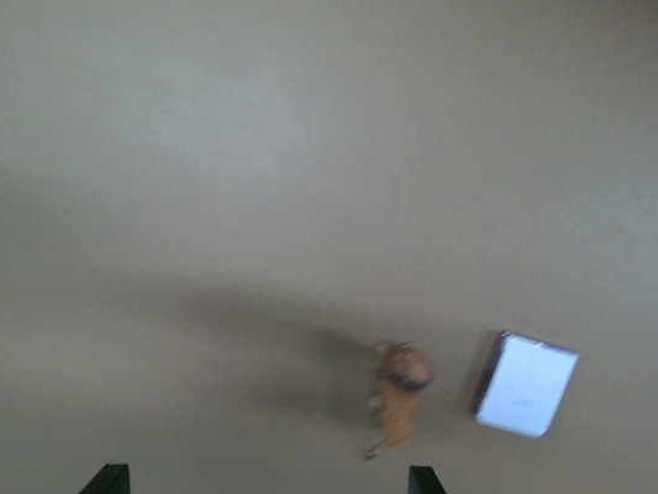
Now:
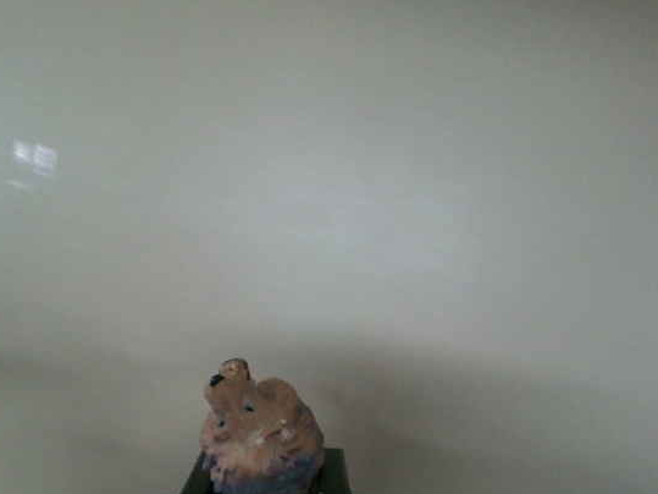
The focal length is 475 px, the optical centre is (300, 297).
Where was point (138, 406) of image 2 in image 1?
[37, 220]
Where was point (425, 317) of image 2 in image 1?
[264, 144]
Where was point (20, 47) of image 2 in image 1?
out of view
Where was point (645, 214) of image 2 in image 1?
[413, 72]
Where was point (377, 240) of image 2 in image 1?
[228, 83]
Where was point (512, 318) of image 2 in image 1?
[325, 146]
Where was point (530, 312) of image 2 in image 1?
[337, 141]
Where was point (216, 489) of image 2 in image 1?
on the gripper
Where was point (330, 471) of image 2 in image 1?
on the gripper
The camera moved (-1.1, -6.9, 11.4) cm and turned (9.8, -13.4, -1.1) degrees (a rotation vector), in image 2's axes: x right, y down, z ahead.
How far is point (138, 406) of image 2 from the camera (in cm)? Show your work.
In image 1: (37, 220)
Lens distortion: small
Corrected for the turn = (37, 220) rotated by (-9.8, 13.4, 1.1) degrees = (171, 302)
Parallax in y = 302 - 406 = -104 px
Pixels from centre = 302 - 297 = 5 px
Depth = (focal length × move down - pixels from centre × move ahead) / parallax = (475 × (-6.9) - 5 × 11.4) / (-104) = (-3277.5 - 57) / (-104) = -3334.5 / (-104) = 32.1 cm
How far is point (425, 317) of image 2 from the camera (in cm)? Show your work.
In image 1: (264, 144)
Lens distortion: small
Corrected for the turn = (264, 144) rotated by (-9.8, 13.4, 1.1) degrees = (377, 229)
Parallax in y = 229 - 317 = -88 px
Pixels from centre = 229 - 297 = -68 px
Depth = (focal length × move down - pixels from centre × move ahead) / parallax = (475 × (-6.9) - (-68) × 11.4) / (-88) = (-3277.5 - (-775.2)) / (-88) = -2502.3 / (-88) = 28.4 cm
